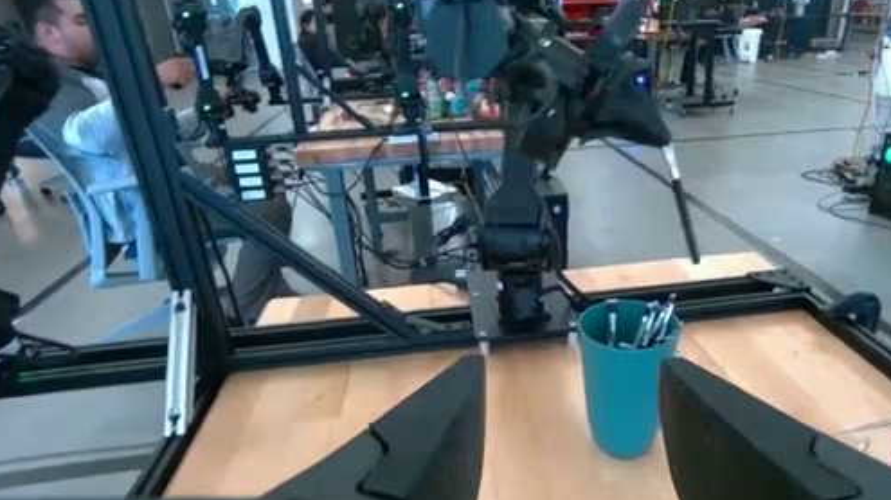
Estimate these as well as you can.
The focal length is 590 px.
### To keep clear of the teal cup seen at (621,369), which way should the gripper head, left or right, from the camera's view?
left

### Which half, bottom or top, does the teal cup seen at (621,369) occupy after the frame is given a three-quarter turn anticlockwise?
bottom

